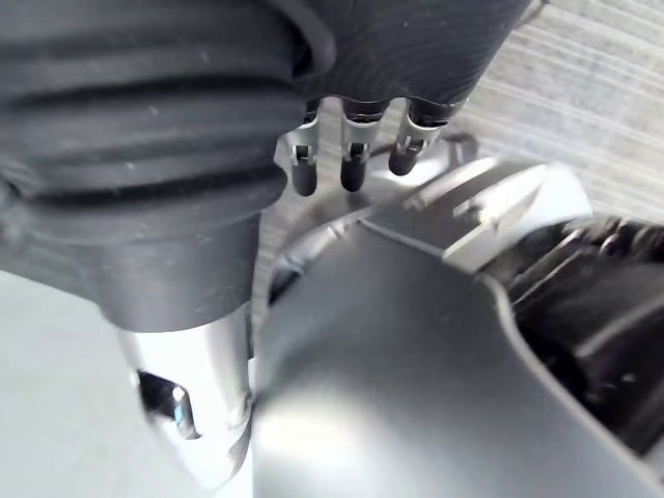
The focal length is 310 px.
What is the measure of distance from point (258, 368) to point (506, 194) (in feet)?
0.56

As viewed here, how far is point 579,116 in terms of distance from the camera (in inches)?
18.80

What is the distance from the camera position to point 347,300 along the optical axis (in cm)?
11.9

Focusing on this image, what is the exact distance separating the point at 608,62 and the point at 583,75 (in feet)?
0.12

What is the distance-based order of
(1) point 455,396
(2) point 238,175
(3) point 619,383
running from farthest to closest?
(3) point 619,383 > (1) point 455,396 > (2) point 238,175

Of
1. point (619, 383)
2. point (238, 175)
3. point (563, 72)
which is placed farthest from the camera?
point (563, 72)

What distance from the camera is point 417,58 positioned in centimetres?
7.7

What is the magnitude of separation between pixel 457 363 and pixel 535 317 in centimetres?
9.6

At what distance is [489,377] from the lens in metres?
0.08

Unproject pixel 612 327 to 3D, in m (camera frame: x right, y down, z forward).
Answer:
(0.128, 0.030, 0.138)

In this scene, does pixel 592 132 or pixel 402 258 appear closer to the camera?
pixel 402 258

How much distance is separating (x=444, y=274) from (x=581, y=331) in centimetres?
7.4

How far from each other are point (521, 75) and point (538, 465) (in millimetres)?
574

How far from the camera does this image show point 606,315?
14.5cm

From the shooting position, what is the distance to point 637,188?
19.53 inches

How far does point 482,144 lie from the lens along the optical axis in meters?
0.51

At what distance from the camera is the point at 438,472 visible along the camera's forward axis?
7.3 centimetres

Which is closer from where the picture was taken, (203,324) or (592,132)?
(203,324)

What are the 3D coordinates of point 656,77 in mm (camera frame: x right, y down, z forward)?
(492, -271, 446)

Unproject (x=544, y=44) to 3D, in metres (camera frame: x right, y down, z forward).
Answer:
(0.323, -0.318, 0.455)

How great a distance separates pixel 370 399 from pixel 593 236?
0.22 metres

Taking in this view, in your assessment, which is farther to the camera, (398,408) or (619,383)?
(619,383)

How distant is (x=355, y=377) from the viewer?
94 millimetres
